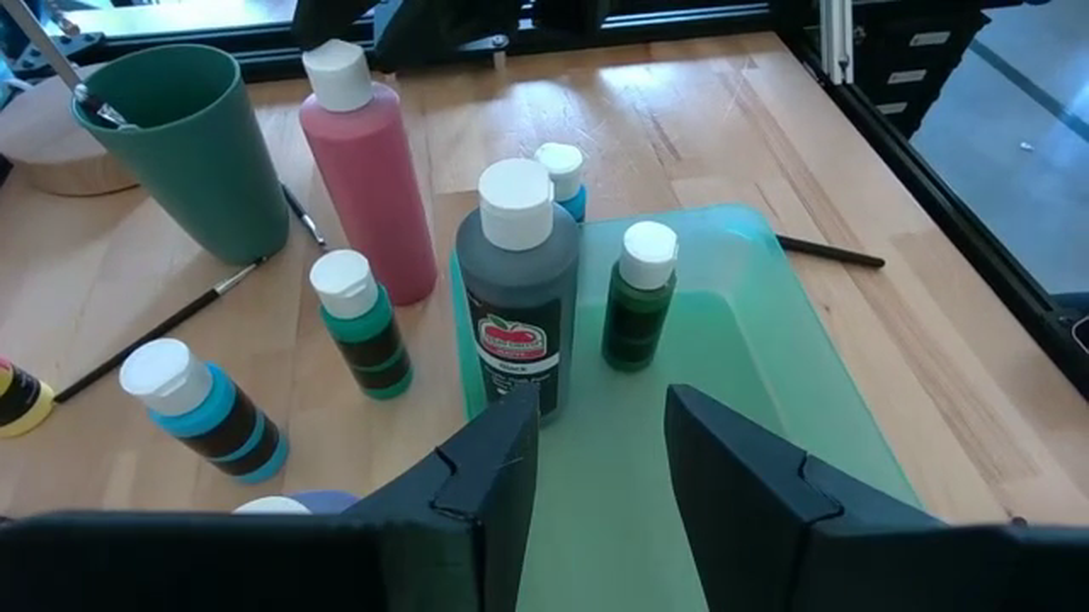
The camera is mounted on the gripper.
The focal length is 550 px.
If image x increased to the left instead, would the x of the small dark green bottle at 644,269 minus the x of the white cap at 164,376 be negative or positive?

Negative

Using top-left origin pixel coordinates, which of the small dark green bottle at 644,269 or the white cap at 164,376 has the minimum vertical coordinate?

The small dark green bottle

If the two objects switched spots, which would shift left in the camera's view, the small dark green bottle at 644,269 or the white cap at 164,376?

The small dark green bottle

